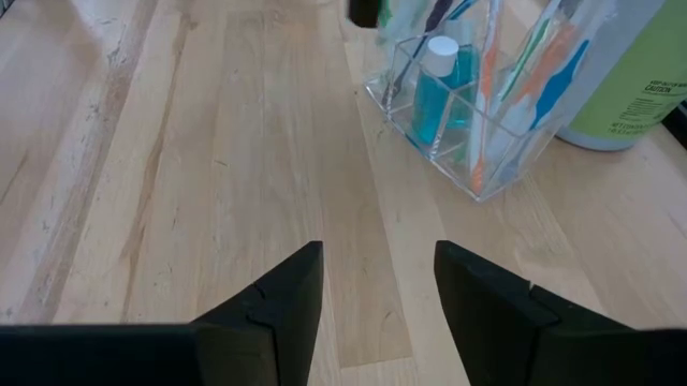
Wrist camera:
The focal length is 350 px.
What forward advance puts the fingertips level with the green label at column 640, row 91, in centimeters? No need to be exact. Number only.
18
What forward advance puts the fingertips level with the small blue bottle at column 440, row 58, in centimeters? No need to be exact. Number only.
18
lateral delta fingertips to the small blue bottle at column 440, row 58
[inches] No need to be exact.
right: 2
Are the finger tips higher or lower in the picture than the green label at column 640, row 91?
lower
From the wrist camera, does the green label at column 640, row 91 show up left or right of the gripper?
right
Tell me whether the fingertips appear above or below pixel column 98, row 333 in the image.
above
